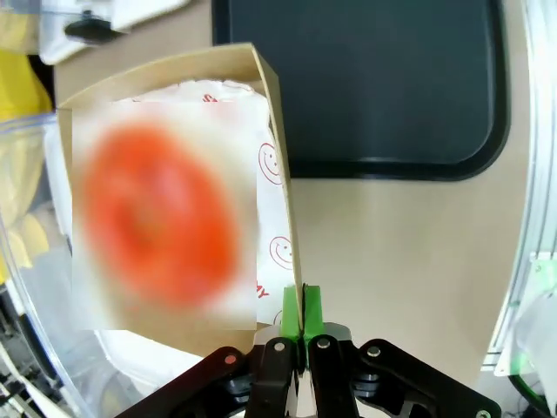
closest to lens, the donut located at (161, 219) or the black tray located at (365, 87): The donut
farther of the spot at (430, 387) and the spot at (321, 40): The spot at (321, 40)
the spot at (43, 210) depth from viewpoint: 38.4 centimetres
